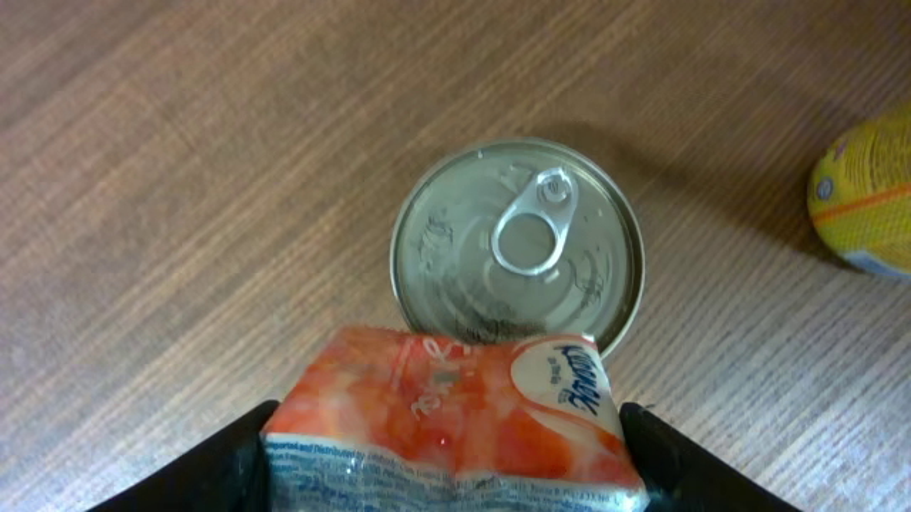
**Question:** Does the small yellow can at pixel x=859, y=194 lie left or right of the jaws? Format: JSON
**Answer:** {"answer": "right"}

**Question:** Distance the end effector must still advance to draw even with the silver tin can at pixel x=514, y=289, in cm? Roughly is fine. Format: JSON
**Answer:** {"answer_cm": 7}

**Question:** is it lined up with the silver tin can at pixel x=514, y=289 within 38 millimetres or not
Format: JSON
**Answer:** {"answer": true}

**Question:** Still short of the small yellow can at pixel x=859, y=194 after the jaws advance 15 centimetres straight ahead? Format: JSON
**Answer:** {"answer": false}

